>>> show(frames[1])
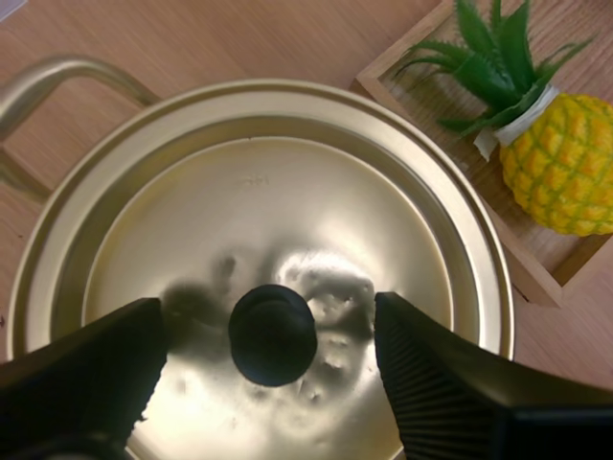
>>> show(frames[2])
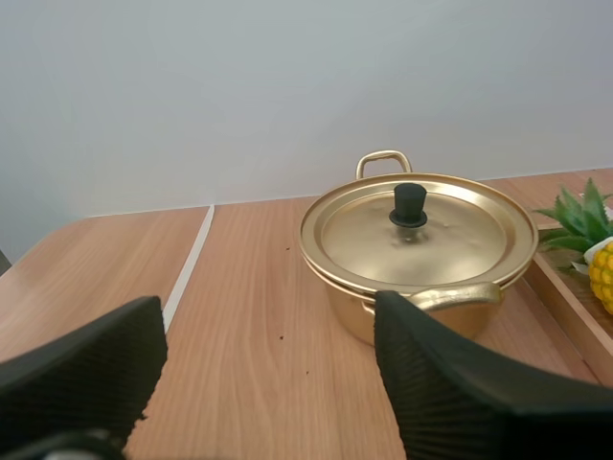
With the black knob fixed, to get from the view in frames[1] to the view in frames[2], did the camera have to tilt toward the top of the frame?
no
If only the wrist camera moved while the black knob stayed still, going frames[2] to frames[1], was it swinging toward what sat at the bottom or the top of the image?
the top
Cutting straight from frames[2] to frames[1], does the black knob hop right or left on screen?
left
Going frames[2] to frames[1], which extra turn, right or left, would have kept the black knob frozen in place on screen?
left
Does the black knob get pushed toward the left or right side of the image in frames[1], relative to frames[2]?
left
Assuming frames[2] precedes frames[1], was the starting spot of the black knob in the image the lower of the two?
no
